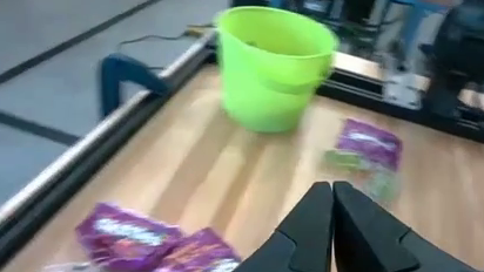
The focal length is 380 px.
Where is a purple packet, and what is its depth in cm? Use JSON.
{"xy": [365, 141], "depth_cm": 50.6}
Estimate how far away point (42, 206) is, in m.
0.32
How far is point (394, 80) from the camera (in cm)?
63.4
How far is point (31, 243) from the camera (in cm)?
30.1
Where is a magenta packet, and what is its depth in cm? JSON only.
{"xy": [126, 242], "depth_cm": 31.0}
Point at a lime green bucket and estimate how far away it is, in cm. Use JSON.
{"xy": [256, 36], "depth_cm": 53.0}
